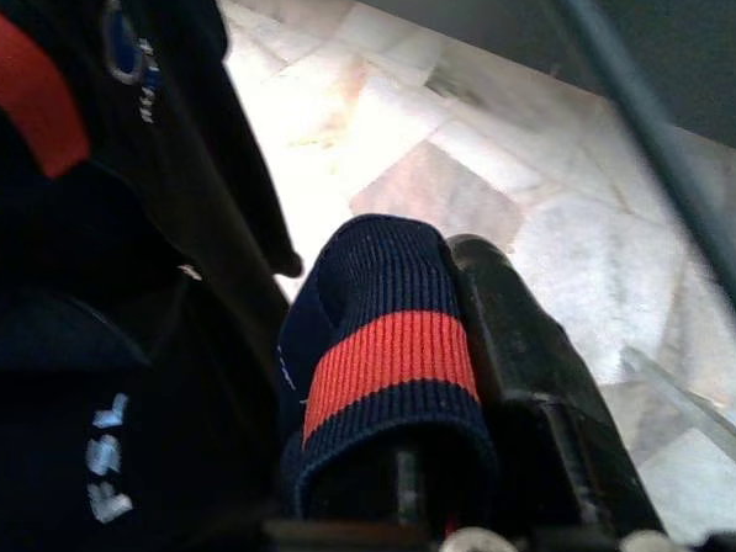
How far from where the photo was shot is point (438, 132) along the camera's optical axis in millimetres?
903

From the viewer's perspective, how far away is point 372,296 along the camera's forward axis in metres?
0.064

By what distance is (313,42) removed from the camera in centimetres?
97.7

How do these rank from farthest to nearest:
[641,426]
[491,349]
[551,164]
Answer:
[551,164]
[641,426]
[491,349]

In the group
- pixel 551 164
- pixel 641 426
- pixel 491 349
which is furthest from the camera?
pixel 551 164

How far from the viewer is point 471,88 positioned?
942mm

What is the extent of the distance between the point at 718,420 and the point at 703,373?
25.4cm

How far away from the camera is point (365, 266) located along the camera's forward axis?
0.070 meters

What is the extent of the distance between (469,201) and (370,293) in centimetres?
81.7

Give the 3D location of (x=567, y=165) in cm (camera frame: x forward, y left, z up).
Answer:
(88.1, -35.5, 19.6)

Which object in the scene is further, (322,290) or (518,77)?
(518,77)

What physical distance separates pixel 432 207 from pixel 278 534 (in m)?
0.819

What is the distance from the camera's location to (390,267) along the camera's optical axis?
67mm

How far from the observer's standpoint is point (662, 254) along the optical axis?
819 millimetres

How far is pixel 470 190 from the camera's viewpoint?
860 mm

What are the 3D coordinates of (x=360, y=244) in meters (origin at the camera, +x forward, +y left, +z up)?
(0.074, 0.001, 0.005)

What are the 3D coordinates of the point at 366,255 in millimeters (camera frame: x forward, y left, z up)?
(71, 0, 3)

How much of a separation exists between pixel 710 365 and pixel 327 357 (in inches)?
34.27

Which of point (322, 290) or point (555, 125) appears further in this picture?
point (555, 125)

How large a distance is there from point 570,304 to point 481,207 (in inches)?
8.46

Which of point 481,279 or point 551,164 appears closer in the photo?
point 481,279

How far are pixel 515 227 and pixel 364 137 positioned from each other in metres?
0.311

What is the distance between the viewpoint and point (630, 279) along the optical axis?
80.2 centimetres
